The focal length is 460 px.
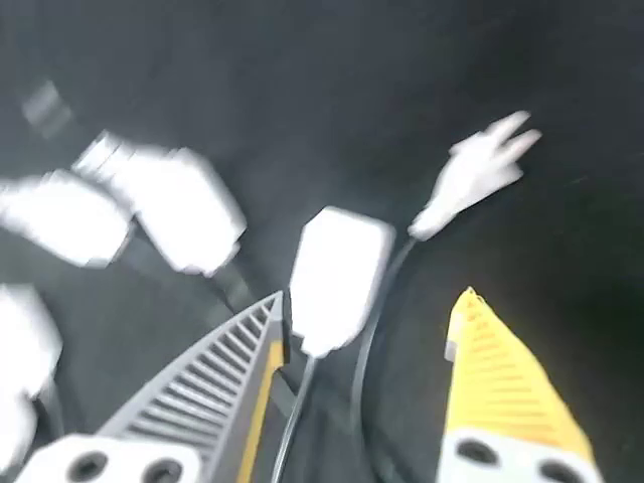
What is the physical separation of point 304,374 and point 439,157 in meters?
0.112

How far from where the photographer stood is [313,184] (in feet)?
0.700

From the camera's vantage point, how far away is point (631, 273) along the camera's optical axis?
166mm

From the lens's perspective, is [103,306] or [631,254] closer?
[631,254]

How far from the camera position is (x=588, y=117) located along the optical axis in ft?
0.576

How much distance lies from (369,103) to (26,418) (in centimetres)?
23.8

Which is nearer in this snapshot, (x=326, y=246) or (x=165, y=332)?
(x=326, y=246)

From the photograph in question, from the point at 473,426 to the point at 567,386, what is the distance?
11.1cm

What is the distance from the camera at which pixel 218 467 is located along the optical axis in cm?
7.5

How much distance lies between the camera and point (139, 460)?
7.0 cm

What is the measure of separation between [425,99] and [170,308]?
0.521 ft

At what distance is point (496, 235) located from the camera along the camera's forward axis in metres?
0.183

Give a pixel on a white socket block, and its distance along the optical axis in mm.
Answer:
(337,273), 198 mm

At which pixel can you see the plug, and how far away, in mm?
(484, 166), 184 mm

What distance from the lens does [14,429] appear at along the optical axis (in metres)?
0.234

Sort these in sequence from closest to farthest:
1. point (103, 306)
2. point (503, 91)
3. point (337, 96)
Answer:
point (503, 91), point (337, 96), point (103, 306)

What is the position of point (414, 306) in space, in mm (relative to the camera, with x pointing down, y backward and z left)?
(30, -191, -43)

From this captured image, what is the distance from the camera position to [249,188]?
0.225m

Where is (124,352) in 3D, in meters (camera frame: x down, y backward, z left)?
(0.062, -0.241, 0.098)
